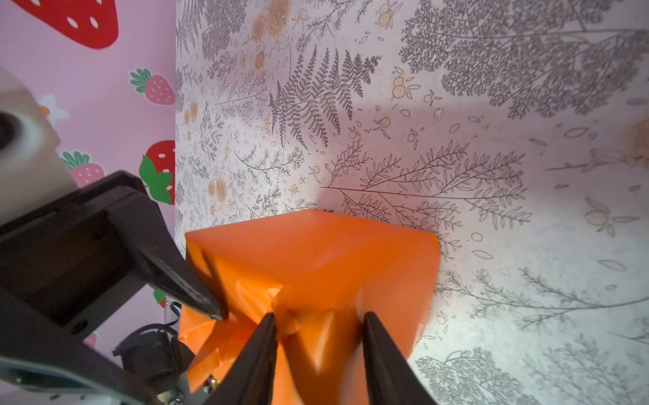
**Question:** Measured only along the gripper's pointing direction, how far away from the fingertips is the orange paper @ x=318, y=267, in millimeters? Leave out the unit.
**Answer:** 19

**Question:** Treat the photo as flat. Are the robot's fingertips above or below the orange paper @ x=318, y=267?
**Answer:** below

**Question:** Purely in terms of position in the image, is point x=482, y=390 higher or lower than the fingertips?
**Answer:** lower

